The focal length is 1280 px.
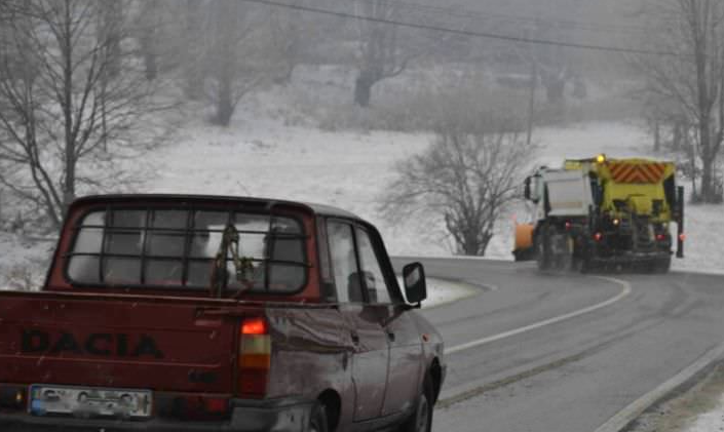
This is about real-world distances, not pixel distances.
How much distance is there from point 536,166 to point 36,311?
50350 millimetres

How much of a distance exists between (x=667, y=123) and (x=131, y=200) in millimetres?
60615

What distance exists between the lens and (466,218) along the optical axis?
168ft

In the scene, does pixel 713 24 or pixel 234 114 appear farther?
pixel 234 114

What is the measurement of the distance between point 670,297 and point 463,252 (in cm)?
2433

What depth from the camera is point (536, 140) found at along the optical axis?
7731cm

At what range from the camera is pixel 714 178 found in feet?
194

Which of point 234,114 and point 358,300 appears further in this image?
point 234,114

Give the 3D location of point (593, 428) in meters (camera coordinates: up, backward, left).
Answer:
(-1.76, -10.53, -1.91)

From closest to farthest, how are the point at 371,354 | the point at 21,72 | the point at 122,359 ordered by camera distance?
the point at 122,359 → the point at 371,354 → the point at 21,72

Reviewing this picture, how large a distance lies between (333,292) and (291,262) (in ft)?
1.06

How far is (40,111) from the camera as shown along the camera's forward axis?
3810cm

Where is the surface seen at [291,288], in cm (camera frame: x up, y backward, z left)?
(-41, -714, 39)

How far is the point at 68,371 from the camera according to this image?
20.4 ft

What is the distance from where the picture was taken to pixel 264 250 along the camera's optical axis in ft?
23.7

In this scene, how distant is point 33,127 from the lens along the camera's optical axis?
121 feet

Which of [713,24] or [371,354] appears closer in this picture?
[371,354]

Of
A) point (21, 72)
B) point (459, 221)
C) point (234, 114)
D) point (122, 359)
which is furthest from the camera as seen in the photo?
point (234, 114)

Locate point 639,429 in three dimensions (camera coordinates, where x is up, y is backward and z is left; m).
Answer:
(-1.76, -10.49, -2.29)

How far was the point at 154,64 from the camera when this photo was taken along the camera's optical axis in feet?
141

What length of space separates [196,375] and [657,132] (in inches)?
2639

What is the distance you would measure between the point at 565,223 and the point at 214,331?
108 ft

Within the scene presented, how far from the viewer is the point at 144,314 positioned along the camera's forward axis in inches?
242
